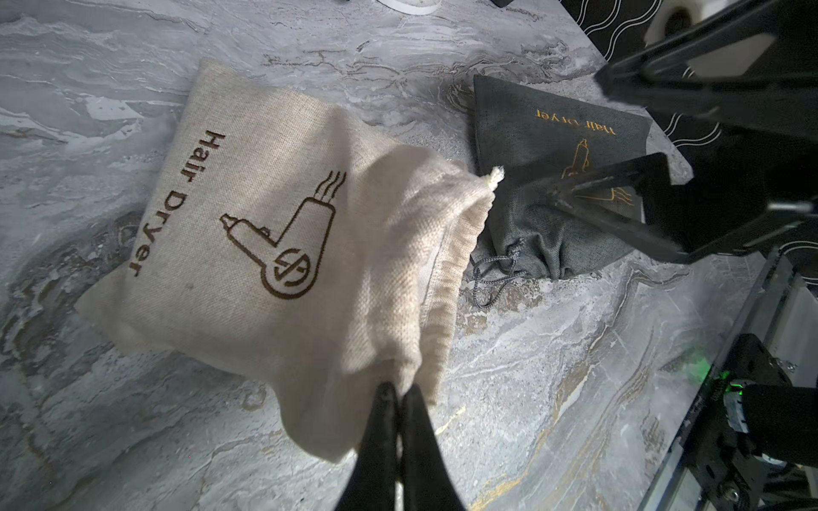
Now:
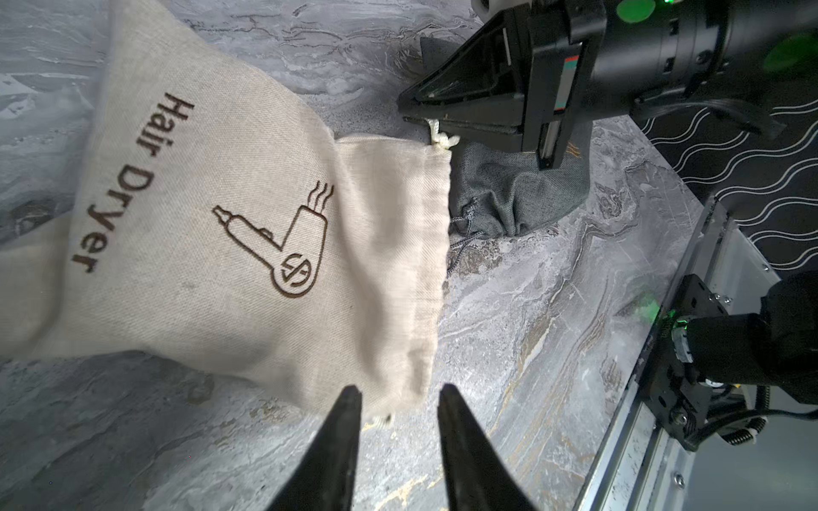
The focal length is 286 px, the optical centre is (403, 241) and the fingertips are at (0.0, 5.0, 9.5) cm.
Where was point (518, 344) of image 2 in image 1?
[554, 389]
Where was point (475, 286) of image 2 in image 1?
[513, 324]
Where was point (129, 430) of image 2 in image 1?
[193, 427]
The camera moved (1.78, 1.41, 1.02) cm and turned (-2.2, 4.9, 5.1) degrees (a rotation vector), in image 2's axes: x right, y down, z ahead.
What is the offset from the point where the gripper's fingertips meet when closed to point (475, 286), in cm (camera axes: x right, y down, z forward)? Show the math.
In image 1: (513, 324)
Lens distortion: small
Without the rotation = (513, 324) rotated by (2.2, -4.9, -5.1) degrees = (491, 301)
Shift in x = 491 - 475 = 16 px
Pixels from centre = 491 - 403 = 88 px
Depth = (focal length * move right - pixels from centre * move ahead) / shift = (286 * 1.78 - 88 * 1.02) / 16 = (509.08 - 89.76) / 16 = 419.32 / 16 = 26.2 cm
Right of the camera: about 6.6 cm
Down from the camera: about 3.8 cm
Offset = (right, down, depth) - fingertips = (6.6, 3.8, 26.2) - (0.0, 5.0, 9.5) = (6.6, -1.2, 16.7) cm
Between the fingers? no
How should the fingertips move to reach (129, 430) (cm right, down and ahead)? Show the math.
In image 1: (193, 427)
Lens distortion: small
Without the rotation = (193, 427) rotated by (2.2, -4.9, -5.1) degrees = (177, 443)
Shift in x = 177 - 129 = 48 px
Pixels from centre = 177 - 403 = -226 px
Depth = (focal length * move right - pixels from centre * move ahead) / shift = (286 * 1.78 - (-226) * 1.02) / 48 = (509.08 - (-230.52)) / 48 = 739.6 / 48 = 15.4 cm
Right of the camera: about -14.7 cm
Down from the camera: about 9.5 cm
Offset = (right, down, depth) - fingertips = (-14.7, 9.5, 15.4) - (0.0, 5.0, 9.5) = (-14.7, 4.5, 5.9) cm
Between the fingers? no
